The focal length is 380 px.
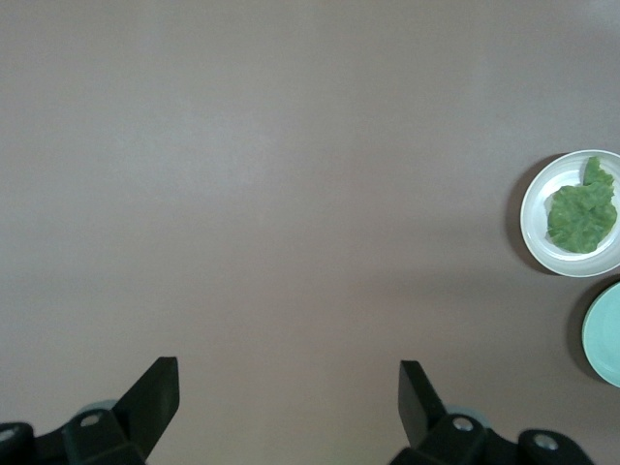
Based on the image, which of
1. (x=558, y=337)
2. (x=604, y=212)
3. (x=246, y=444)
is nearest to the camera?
(x=604, y=212)

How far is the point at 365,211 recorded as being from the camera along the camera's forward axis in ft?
2.026

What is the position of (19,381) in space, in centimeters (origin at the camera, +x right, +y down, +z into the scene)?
(-54.1, 26.7, 68.7)

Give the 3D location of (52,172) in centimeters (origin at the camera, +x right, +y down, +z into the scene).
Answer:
(-44.1, -10.8, 63.0)

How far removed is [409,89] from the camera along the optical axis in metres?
0.588

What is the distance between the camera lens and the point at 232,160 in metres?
0.615

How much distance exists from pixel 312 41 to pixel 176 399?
573 millimetres

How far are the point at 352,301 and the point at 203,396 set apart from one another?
12.63 inches

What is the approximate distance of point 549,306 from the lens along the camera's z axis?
2.053 feet

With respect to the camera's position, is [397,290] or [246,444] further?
[246,444]

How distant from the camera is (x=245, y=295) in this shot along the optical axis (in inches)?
25.43

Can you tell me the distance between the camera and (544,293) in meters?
0.623

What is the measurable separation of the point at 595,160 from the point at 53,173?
87.5 cm

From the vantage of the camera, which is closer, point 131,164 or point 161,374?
point 161,374

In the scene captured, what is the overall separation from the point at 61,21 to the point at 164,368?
696 mm

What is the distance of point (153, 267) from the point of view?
0.646m

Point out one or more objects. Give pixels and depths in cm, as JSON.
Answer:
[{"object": "wrinkly green lettuce", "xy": [581, 216], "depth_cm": 58.3}, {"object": "empty pale green plate", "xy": [605, 334], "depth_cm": 61.7}, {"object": "beige-pink plate", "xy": [540, 237], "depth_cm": 59.9}]

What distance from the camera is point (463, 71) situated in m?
0.581
